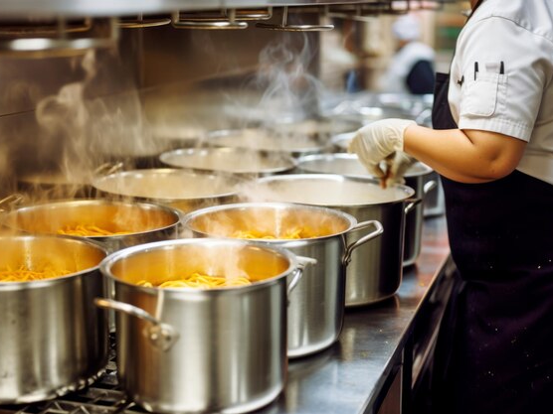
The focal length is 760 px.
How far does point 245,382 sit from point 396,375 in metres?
0.73

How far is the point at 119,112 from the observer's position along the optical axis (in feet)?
8.62

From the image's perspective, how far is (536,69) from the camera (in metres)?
1.81

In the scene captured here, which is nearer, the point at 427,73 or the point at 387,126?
the point at 387,126

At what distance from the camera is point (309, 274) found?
168 cm

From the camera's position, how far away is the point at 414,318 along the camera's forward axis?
6.86 feet

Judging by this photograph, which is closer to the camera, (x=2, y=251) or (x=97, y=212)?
(x=2, y=251)

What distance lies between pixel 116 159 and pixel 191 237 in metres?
0.93

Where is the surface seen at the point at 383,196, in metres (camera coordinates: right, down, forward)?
(0.34, -0.03, 2.44)

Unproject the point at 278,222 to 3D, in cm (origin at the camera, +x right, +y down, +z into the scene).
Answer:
(1, 4, 208)

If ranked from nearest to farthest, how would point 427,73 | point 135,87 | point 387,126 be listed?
point 387,126, point 135,87, point 427,73

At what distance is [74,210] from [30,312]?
0.73 m

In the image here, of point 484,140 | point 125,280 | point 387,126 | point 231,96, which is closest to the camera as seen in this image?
point 125,280

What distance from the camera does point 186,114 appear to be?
3128 mm

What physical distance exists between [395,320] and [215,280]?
62 cm

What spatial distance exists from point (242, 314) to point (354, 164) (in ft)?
5.54

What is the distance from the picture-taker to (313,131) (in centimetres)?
377

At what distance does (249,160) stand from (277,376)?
4.98 feet

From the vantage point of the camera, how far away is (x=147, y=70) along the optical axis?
279cm

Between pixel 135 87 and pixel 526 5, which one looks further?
pixel 135 87

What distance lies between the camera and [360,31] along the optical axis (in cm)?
587

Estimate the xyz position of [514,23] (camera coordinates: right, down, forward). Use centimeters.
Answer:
(57, -44, 182)

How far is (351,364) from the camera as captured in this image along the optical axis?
5.67ft
